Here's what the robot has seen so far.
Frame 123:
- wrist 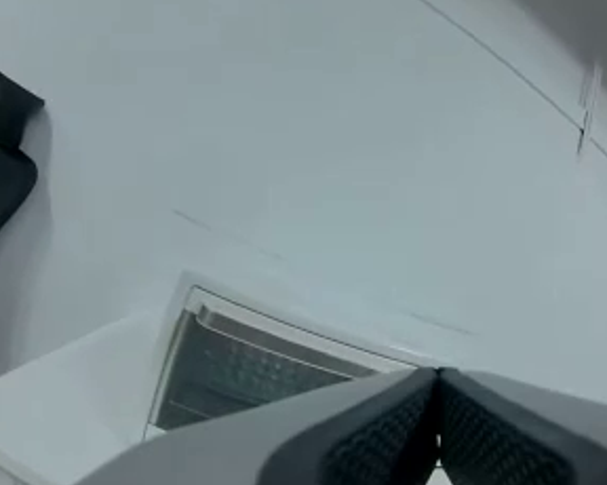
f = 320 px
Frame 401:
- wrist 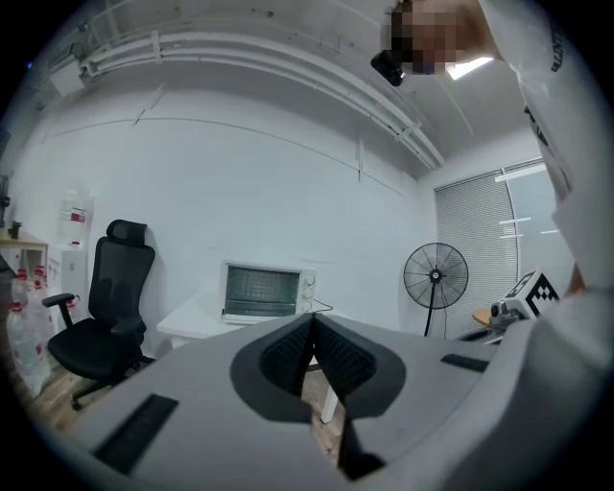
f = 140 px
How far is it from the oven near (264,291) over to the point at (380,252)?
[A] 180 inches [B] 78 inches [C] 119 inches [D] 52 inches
D
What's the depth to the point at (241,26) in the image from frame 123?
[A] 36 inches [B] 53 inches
A
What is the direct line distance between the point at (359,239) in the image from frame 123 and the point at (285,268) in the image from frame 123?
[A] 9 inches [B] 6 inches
A
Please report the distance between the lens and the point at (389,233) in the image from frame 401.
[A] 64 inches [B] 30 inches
A
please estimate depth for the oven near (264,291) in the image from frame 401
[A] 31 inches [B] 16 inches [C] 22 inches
A
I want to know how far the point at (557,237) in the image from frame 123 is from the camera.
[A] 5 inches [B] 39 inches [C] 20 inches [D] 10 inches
B
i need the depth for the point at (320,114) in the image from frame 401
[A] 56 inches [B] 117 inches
A
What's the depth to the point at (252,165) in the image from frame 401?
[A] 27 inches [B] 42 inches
B
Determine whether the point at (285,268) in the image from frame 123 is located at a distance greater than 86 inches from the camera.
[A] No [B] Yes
A
